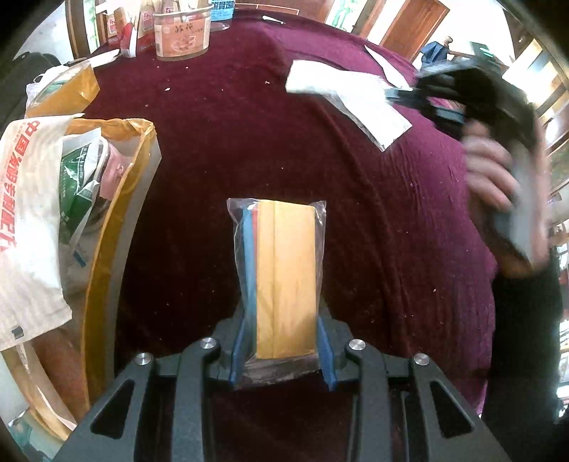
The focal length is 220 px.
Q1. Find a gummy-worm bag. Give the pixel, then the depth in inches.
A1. I can't spot any gummy-worm bag.

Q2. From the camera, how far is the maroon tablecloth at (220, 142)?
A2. Close to 6.2 inches.

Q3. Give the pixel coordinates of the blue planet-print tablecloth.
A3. No blue planet-print tablecloth in view, so I can't say.

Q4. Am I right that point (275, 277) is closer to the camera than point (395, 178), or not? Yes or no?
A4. yes

